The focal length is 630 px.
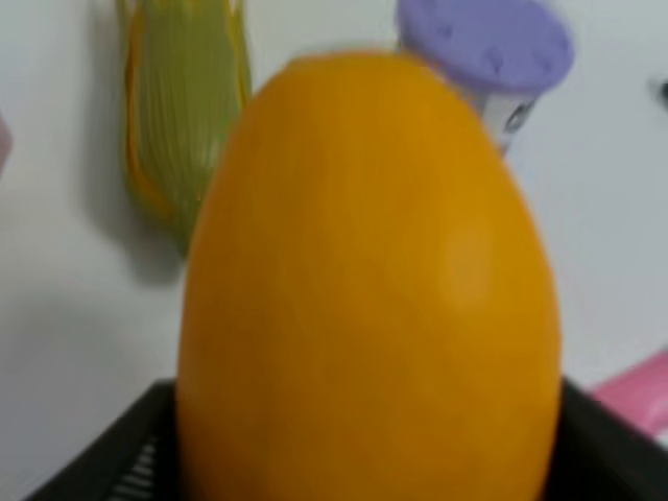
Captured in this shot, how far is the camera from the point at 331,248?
76 mm

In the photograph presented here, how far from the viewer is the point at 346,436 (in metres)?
0.077

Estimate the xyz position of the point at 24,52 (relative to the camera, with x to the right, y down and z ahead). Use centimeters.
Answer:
(-12.1, -7.7, 24.5)

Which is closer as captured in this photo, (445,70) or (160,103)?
(160,103)

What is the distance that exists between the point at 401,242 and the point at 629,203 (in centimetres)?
24.0

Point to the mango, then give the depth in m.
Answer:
(365, 293), 0.075 m

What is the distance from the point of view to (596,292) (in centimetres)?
24.2

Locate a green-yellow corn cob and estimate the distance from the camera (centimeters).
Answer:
(183,116), 19.0 centimeters

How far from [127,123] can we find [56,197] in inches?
1.31

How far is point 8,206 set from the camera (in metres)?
0.199

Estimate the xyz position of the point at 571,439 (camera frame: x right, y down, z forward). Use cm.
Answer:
(3.2, 2.6, 8.8)

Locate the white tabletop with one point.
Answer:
[63,314]

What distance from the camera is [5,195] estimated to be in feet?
0.660

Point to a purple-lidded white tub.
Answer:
(490, 47)

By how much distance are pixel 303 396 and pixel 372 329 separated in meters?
0.012

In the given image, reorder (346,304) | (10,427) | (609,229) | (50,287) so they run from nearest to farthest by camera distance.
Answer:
(346,304)
(10,427)
(50,287)
(609,229)

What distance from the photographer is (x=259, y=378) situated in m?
0.079

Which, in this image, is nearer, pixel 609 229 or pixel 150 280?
pixel 150 280

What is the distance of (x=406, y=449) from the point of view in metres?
0.078

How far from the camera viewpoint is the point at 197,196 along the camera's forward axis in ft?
0.608

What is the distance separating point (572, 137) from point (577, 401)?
0.236 meters
